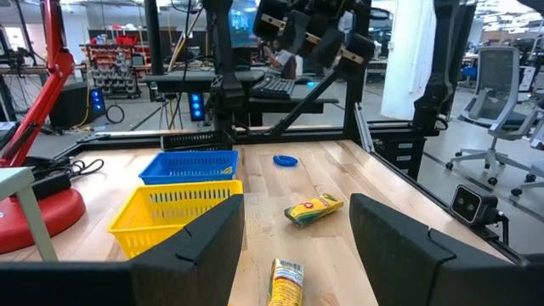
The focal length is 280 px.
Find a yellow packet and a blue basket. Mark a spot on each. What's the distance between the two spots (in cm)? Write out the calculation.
Yellow packet: at (287, 271), depth ≈ 28.7 cm
Blue basket: at (176, 167), depth ≈ 53.2 cm
Offset in the image plane ≈ 22.6 cm
Depth offset = 53.2 - 28.7 = 24.5 cm
Distance = sqrt(offset in the image plane^2 + depth offset^2) = sqrt(22.6^2 + 24.5^2) = 33.3 cm
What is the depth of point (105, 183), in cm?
53.8
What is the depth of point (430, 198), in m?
0.474
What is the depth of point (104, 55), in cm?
472.9
